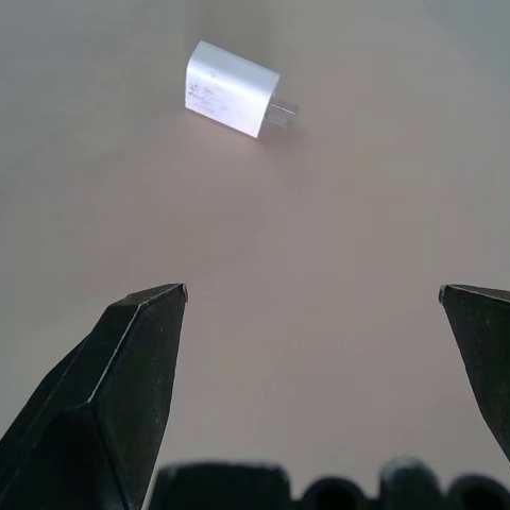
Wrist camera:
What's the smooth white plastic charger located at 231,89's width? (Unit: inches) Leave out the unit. 1.5
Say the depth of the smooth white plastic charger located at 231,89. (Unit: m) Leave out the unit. 0.219
